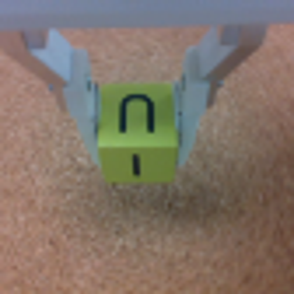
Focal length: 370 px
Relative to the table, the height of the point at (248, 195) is 0.00 m.
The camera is 0.22 m above the table.
